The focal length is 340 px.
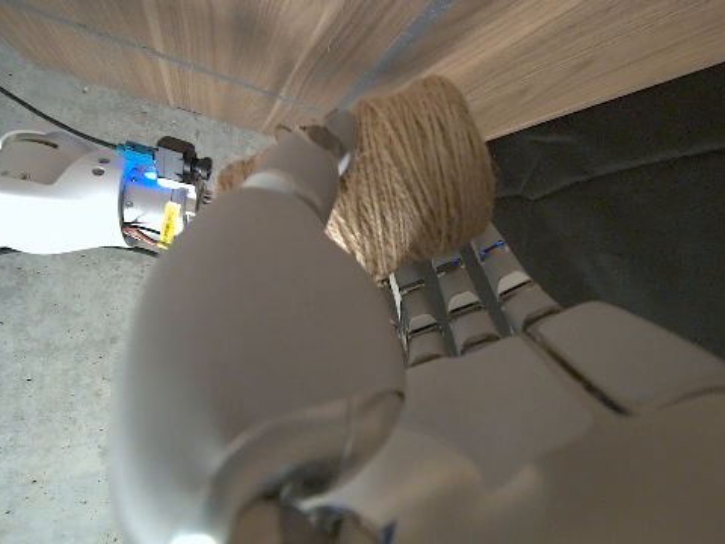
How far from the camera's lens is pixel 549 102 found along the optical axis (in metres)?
0.443

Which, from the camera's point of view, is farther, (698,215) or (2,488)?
(2,488)

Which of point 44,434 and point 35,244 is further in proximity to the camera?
point 44,434

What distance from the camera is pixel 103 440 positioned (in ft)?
2.366

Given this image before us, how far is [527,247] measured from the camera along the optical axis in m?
0.511

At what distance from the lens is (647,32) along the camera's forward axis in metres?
0.300

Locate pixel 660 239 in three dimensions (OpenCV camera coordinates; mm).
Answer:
(319, -32, 342)

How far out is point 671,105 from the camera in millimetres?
348

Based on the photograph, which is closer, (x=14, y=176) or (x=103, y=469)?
(x=14, y=176)

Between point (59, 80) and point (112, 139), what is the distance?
0.110m

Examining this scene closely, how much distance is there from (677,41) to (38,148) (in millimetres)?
560

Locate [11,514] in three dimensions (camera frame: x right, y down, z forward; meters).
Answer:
(-0.663, 0.423, 0.666)

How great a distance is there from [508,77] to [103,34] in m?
0.542

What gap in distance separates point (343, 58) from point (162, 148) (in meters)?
0.263

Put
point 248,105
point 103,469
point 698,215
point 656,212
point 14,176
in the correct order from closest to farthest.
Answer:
point 14,176
point 698,215
point 656,212
point 248,105
point 103,469

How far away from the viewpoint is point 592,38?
32.1cm

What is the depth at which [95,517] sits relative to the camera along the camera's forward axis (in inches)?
28.45

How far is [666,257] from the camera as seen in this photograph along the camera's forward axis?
335mm

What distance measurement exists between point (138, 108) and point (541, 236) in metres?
0.784

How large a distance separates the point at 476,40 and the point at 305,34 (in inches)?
7.66

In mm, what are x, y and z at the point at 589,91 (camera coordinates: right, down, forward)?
(280, -203, 402)

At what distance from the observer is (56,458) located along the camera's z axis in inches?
27.21

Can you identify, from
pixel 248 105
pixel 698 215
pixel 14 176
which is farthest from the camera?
pixel 248 105
